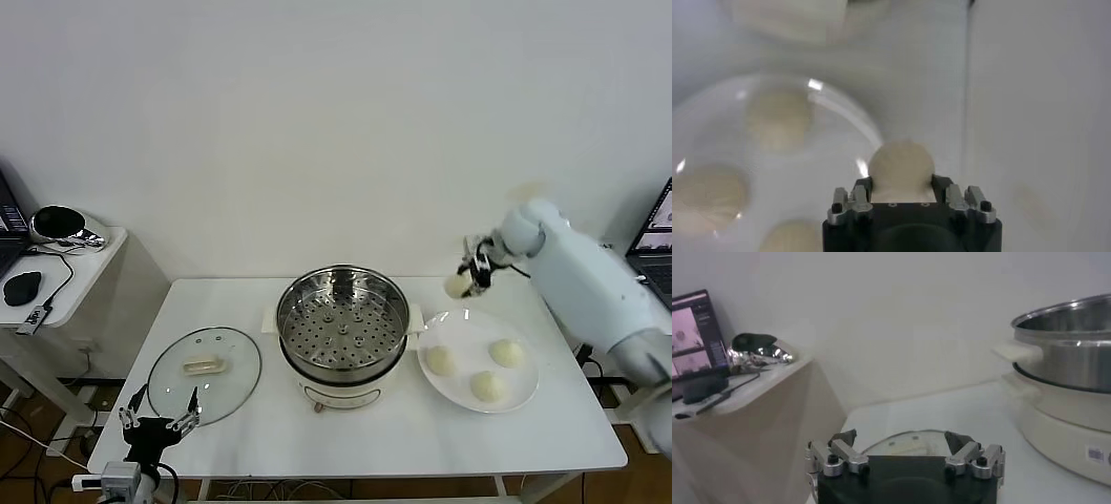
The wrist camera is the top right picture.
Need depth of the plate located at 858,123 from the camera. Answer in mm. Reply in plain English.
From the lens, the plate located at 858,123 is about 351mm away.
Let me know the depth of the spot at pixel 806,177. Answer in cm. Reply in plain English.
The spot at pixel 806,177 lies at roughly 33.4cm from the camera.
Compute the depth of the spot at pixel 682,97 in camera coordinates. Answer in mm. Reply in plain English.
The depth of the spot at pixel 682,97 is 280mm.
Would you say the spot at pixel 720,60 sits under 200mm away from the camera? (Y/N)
N
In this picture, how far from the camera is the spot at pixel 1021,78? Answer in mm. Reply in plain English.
The spot at pixel 1021,78 has a depth from the camera of 355mm.
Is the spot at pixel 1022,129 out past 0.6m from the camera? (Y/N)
N
